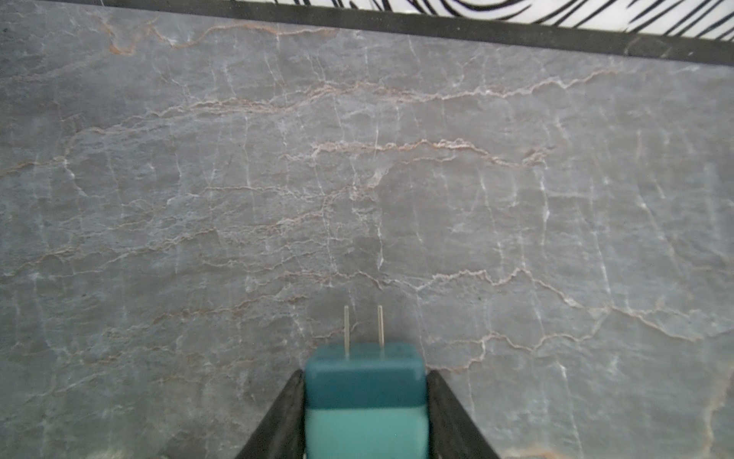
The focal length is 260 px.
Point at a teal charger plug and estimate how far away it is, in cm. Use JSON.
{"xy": [365, 380], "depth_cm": 7.9}
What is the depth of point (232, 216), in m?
0.122
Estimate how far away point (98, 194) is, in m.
0.126
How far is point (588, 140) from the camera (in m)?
0.123
